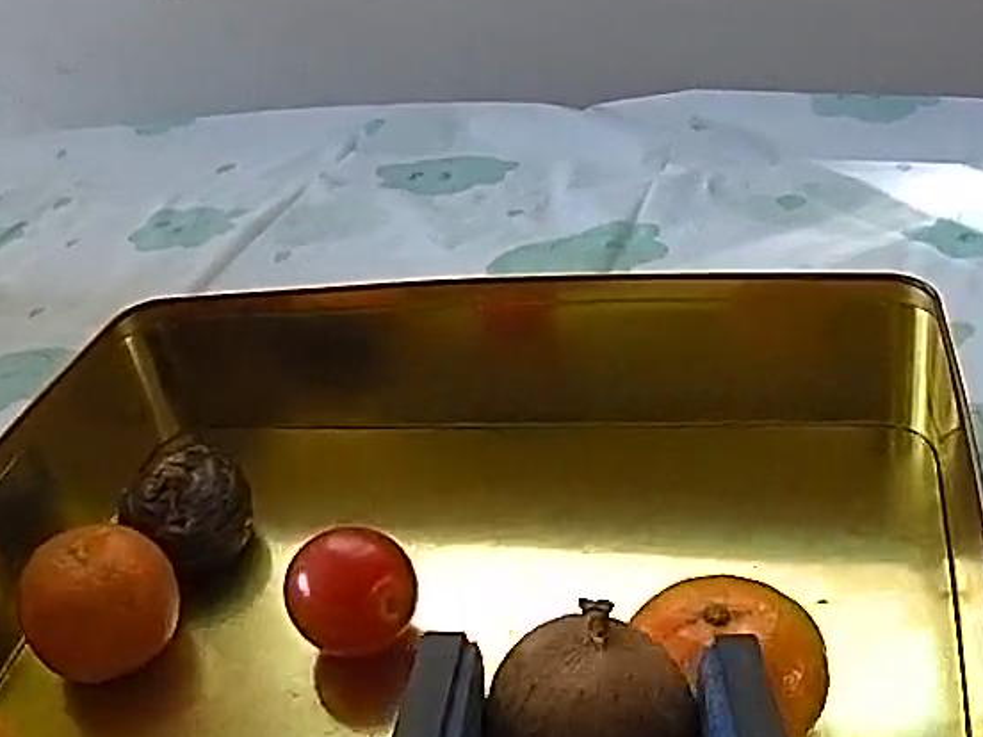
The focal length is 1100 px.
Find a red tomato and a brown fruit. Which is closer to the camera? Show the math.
Red tomato: pixel (351, 579), depth ~ 23.9 cm
Brown fruit: pixel (590, 707), depth ~ 11.3 cm
Comparison: 11.3 < 23.9
Closer to the camera: brown fruit
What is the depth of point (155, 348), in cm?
31.5
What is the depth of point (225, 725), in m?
0.24
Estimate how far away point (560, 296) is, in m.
0.29
